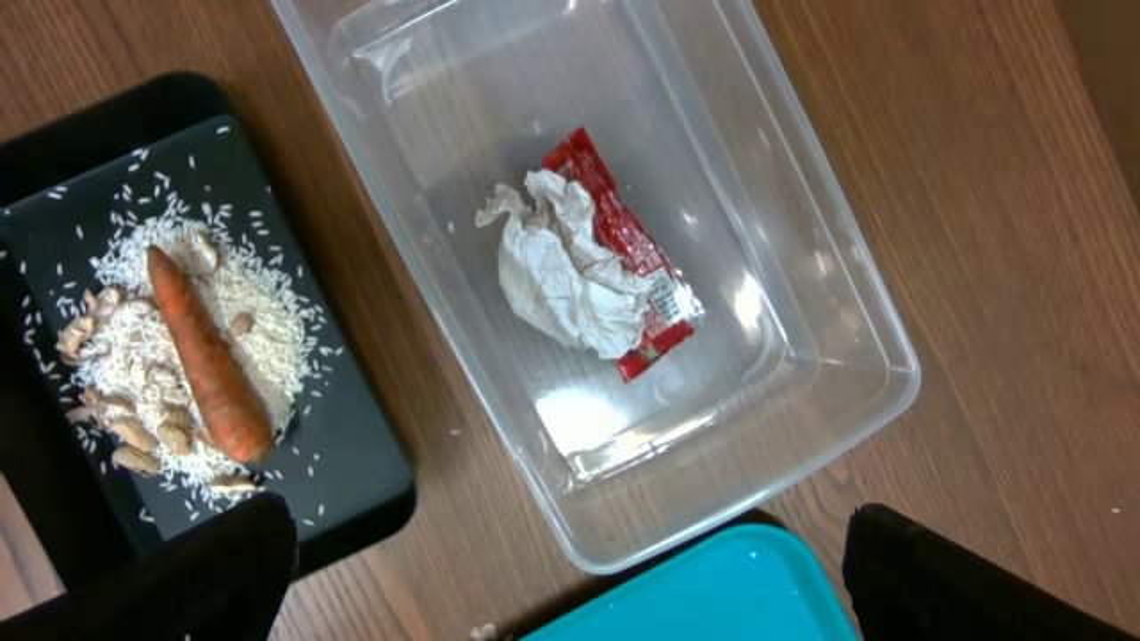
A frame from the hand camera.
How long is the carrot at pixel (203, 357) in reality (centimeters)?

Roughly 12.5 centimeters at its longest.

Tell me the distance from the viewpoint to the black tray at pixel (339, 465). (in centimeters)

Estimated at 34.6 centimeters.

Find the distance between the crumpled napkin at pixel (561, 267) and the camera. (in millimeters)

Estimated at 292 millimeters.

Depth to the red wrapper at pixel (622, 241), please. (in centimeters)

The depth is 29.5 centimeters.

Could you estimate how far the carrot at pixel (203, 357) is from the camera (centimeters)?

Around 31.3 centimeters.

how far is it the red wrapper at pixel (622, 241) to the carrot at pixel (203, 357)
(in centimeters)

It's about 23.5 centimeters.

